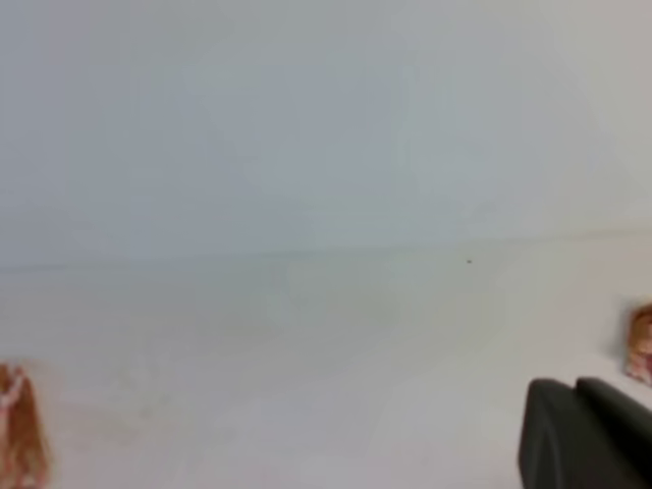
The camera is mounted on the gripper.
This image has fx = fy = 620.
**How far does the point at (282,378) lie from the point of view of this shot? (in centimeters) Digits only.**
52.0

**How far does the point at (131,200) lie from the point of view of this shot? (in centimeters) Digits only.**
55.3

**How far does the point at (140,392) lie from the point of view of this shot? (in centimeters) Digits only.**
50.3

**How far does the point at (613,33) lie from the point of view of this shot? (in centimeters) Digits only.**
50.6

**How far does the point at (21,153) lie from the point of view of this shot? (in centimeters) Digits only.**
50.7

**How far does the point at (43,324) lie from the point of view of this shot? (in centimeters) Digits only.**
53.9

